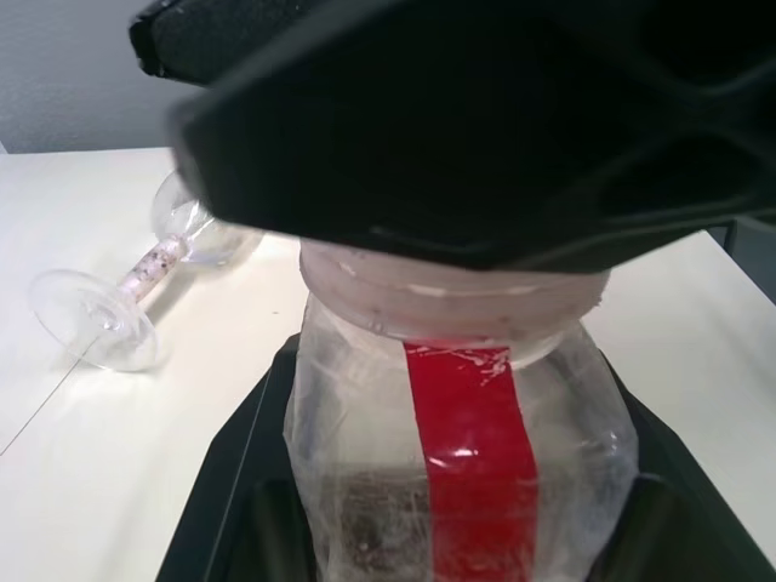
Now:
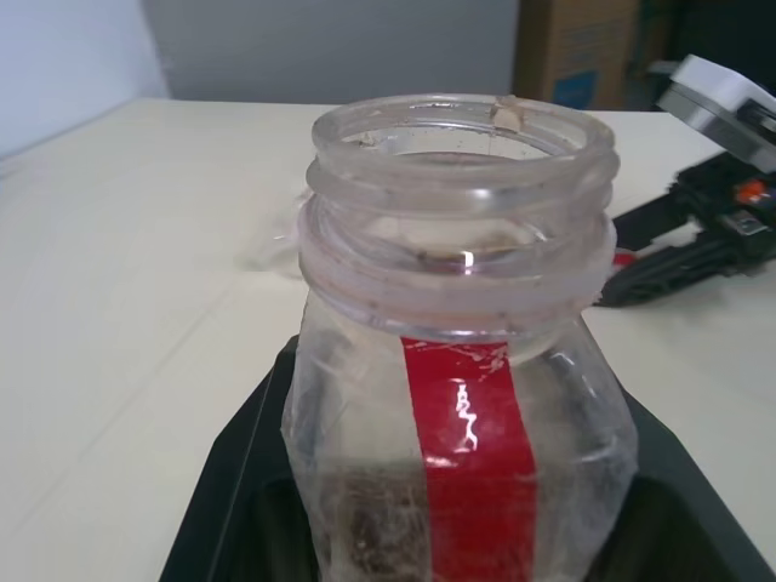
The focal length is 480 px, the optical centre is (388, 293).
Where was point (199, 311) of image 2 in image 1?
[5, 439]
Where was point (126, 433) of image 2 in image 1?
out of view
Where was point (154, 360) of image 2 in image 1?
out of view
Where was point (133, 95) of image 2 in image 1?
out of view
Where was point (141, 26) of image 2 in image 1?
out of view
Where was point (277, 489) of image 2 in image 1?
on the gripper
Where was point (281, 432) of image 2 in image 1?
on the gripper
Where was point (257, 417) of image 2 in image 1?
on the gripper
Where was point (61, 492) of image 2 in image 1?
out of view
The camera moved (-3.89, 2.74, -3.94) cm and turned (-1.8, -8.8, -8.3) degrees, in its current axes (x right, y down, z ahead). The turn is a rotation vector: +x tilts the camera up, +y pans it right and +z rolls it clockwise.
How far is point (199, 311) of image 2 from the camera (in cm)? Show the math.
Match in image 1: (5, 439)
Lens distortion: too large to triangulate
Estimated depth ≈ 29.6 cm
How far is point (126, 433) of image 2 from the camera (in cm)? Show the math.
Match in image 1: out of view, so can't triangulate
Estimated depth ≈ 22.5 cm
